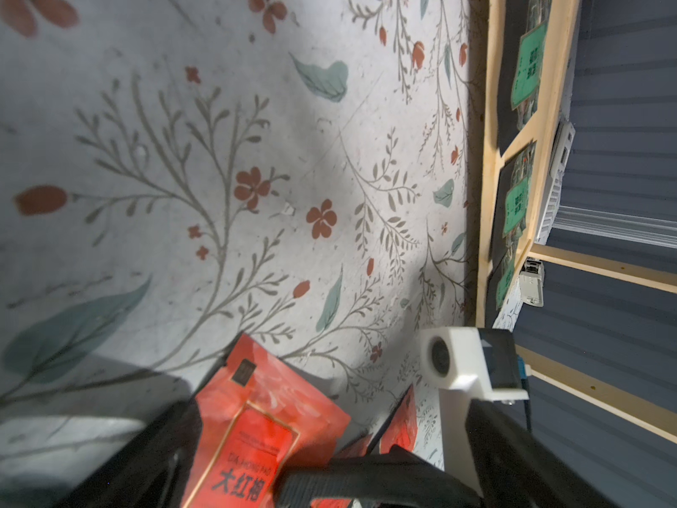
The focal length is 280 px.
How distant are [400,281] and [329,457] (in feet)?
0.340

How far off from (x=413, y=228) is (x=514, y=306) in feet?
1.611

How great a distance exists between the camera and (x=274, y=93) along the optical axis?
0.302 ft

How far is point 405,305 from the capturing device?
8.05 inches

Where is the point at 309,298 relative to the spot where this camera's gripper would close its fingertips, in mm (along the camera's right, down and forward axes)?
(-10, -32, 33)

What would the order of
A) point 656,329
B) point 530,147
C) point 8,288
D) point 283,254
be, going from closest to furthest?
point 8,288 → point 283,254 → point 530,147 → point 656,329

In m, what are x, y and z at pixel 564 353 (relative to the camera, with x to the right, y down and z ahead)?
(0.482, 0.198, 0.623)

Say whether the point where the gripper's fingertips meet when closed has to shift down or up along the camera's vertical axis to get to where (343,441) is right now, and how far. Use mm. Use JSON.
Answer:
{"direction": "down", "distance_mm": 64}

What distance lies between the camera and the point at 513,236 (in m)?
0.267

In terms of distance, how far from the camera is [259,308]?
0.109 metres

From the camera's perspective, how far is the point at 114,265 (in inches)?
2.80

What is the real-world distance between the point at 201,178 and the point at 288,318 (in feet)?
0.210

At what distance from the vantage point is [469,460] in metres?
0.160

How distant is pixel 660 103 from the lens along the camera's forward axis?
1.454 ft

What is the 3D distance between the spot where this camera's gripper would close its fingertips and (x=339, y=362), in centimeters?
6.5

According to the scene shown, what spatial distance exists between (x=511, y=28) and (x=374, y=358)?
0.638ft

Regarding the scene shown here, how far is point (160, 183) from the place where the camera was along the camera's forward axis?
0.074 meters

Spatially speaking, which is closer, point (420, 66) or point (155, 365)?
point (155, 365)

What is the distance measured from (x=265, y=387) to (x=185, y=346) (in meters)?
0.041

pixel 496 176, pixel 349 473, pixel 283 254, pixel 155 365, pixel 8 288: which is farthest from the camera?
pixel 496 176

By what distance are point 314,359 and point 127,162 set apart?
10.9 centimetres

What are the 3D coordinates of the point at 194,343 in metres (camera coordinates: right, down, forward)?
(-0.048, 0.028, 0.093)

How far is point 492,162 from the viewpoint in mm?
196

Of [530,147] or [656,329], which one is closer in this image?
[530,147]

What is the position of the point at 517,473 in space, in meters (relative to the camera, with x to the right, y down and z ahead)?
(0.045, 0.052, 0.073)

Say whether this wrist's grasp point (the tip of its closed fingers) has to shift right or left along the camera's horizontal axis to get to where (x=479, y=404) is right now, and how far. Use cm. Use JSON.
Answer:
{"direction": "right", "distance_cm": 4.7}

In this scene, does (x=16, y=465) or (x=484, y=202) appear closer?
(x=16, y=465)
